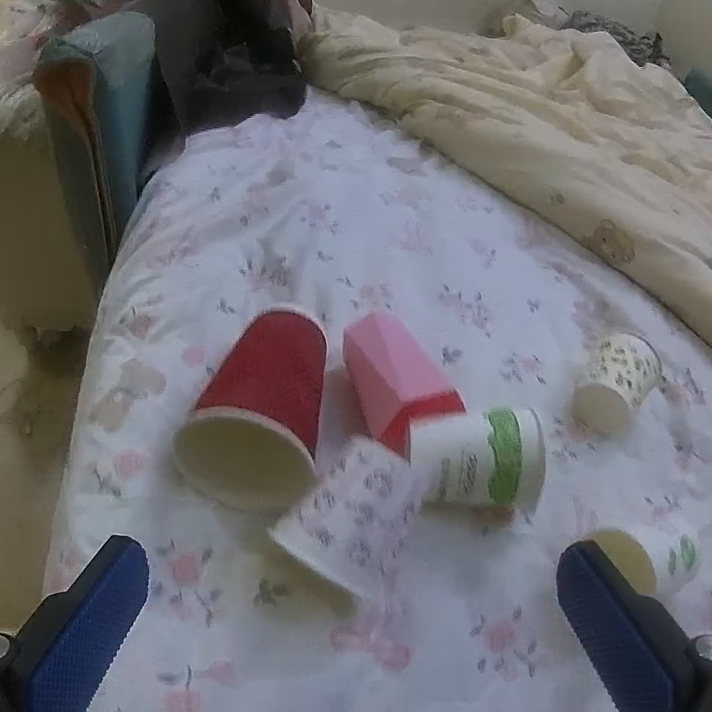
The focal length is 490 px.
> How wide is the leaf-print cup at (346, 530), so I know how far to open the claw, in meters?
0.055 m
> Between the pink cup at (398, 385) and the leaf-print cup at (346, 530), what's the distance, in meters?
0.107 m
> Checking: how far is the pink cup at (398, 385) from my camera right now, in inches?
12.1 in
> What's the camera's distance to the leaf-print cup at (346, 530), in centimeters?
23.6 cm
